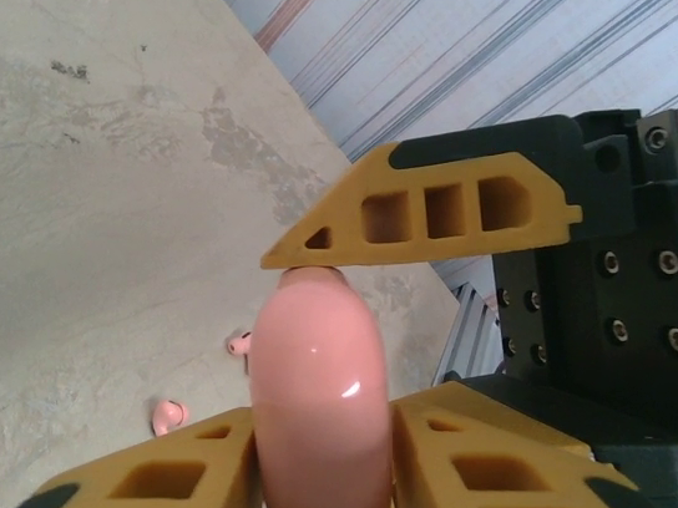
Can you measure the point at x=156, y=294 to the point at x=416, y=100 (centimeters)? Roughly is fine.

roughly 47 cm

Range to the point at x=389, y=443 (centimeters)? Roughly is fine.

roughly 8 cm

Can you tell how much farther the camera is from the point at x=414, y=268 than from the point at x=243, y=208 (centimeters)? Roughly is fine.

roughly 19 cm

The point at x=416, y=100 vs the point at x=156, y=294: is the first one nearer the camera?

no

